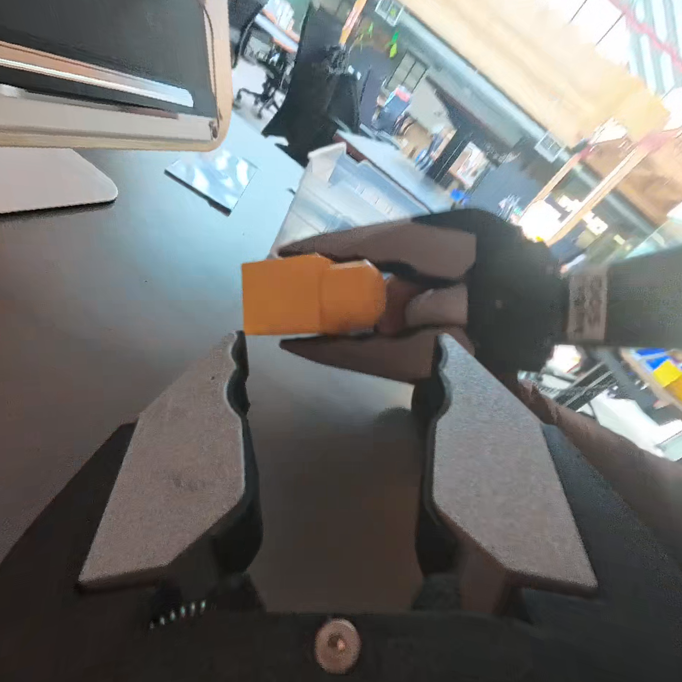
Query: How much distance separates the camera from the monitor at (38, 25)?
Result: Approx. 7.0 in.
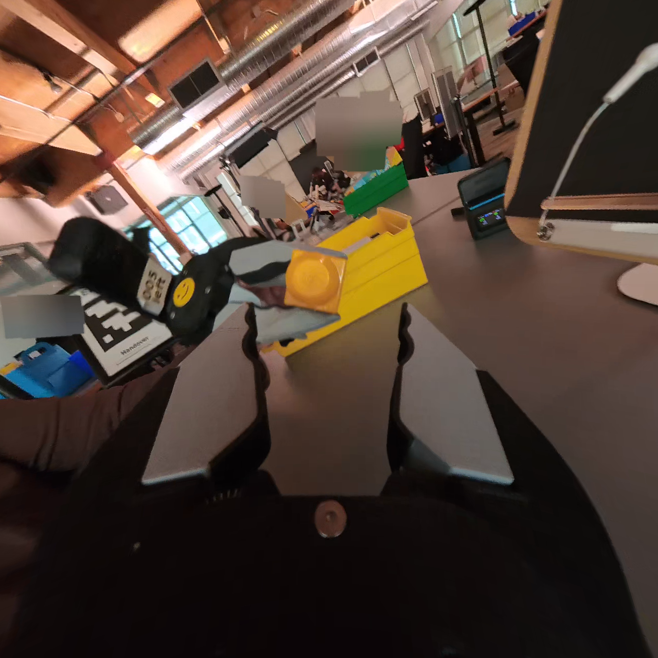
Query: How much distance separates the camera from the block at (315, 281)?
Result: Approx. 5.8 in.
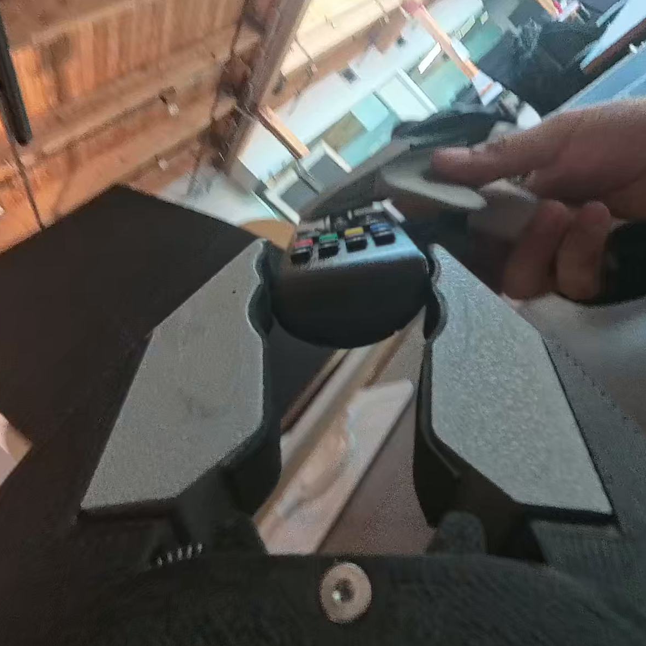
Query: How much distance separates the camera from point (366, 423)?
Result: Approx. 19.9 in.
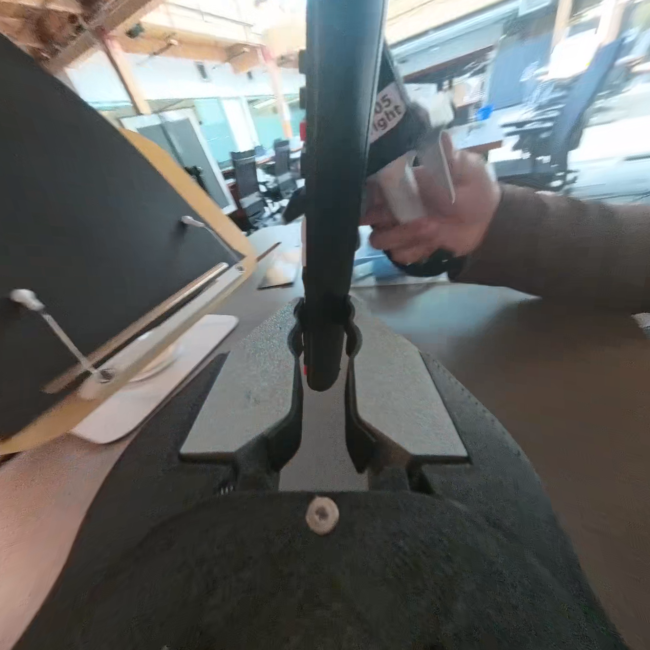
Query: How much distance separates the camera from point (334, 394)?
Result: Approx. 10.6 in.
